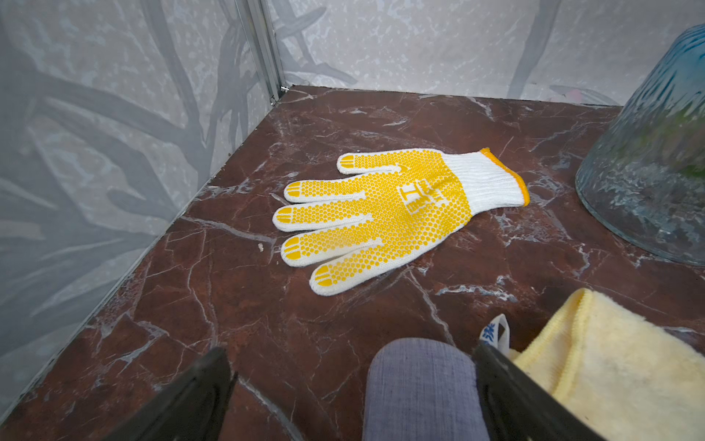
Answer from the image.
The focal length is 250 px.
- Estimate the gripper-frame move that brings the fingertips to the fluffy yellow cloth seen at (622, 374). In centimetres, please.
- In the gripper's frame, the offset from the fingertips to the fluffy yellow cloth seen at (622, 374) is 13.2 centimetres right, 2.9 centimetres down and 1.3 centimetres forward.
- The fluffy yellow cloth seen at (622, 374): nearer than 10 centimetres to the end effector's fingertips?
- No
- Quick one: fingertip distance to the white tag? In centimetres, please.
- The white tag is located 9.0 centimetres from the end effector's fingertips.
